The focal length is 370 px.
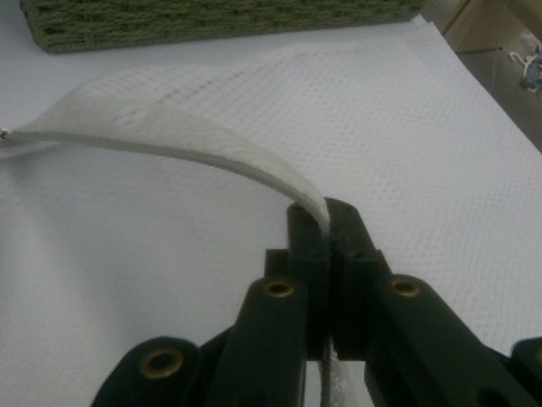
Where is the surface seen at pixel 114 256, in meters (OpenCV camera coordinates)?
(-0.085, 0.029, 0.203)

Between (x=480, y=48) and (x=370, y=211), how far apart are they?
1967 millimetres

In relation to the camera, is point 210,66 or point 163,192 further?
point 210,66

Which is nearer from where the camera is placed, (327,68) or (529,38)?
(327,68)

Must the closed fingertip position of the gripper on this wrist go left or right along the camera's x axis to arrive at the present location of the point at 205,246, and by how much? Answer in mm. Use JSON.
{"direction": "left", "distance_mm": 51}

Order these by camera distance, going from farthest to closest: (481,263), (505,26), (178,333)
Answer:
(505,26) → (481,263) → (178,333)

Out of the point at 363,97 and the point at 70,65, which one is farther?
the point at 363,97

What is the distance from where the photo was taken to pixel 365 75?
339 mm

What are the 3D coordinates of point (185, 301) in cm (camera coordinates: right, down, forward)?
(-4.6, 5.3, 20.1)

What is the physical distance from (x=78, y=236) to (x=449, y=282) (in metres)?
0.240

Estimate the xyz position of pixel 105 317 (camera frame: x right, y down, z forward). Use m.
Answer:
(-0.082, 0.057, 0.187)

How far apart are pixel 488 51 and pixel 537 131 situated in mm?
506

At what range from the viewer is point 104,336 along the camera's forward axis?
0.597 feet

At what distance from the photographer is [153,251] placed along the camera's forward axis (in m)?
0.210

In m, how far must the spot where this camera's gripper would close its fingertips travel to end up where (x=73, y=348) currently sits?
0.139

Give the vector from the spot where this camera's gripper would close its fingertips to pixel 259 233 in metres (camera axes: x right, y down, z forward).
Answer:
(-0.020, 0.012, 0.122)

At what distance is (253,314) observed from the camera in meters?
0.064

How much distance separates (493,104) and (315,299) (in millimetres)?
395

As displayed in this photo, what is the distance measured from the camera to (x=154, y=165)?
23.6cm

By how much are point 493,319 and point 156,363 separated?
0.268 metres

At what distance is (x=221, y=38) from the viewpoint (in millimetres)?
313

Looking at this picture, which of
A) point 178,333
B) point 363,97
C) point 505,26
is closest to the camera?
point 178,333

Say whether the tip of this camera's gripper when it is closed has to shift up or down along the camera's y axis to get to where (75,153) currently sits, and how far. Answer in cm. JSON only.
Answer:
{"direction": "up", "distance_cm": 3.7}

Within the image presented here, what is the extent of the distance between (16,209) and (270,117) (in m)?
0.173

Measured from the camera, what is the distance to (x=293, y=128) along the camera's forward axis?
0.284 m

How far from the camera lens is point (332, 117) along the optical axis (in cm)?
30.1

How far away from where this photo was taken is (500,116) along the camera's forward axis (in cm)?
37.1
